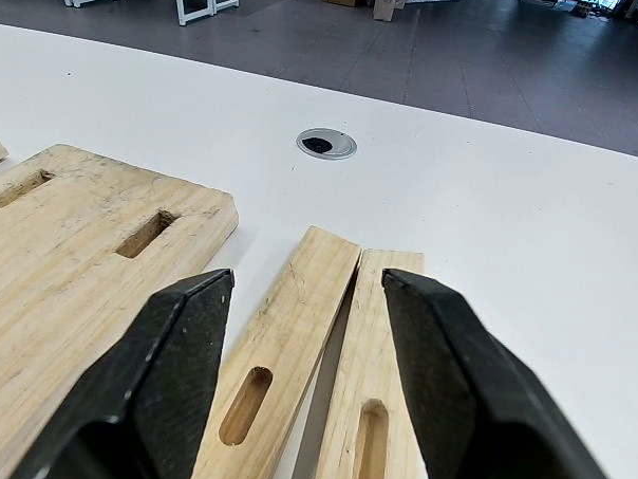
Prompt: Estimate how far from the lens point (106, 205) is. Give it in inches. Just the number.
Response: 7

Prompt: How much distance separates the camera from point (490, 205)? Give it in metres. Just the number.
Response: 0.27

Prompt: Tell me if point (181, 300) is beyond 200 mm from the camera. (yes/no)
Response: No.

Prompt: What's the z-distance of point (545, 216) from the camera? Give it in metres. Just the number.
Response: 0.27

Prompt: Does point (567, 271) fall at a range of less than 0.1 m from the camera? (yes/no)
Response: No.

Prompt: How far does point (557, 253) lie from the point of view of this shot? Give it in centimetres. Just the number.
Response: 24

